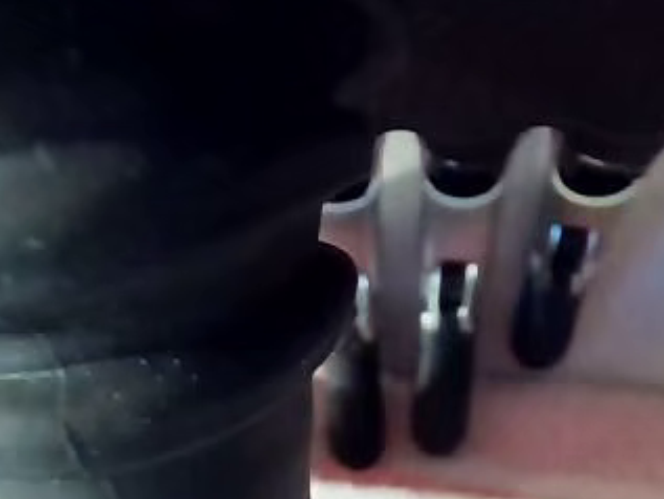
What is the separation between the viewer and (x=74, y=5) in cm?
4.0

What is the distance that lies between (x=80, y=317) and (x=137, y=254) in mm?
11

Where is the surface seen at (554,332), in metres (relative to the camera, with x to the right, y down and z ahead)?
(0.065, 0.024, 0.178)

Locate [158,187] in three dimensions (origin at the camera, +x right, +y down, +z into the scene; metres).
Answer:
(-0.011, -0.004, 0.044)

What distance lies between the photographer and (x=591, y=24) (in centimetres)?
6.9

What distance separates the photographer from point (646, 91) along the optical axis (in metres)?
0.078

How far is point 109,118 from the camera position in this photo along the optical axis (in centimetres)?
4.2

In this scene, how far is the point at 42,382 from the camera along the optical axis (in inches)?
2.56

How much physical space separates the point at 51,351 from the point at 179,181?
0.028 meters

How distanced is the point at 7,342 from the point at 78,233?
29 millimetres

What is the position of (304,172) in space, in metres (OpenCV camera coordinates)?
(-0.002, -0.006, 0.053)

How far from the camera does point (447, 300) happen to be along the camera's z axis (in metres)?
0.178

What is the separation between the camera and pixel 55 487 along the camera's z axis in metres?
0.059

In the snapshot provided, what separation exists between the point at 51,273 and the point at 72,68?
0.016 meters

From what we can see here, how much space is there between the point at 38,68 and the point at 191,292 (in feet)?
0.058

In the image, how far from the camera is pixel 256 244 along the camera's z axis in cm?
5.1

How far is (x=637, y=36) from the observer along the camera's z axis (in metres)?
0.065
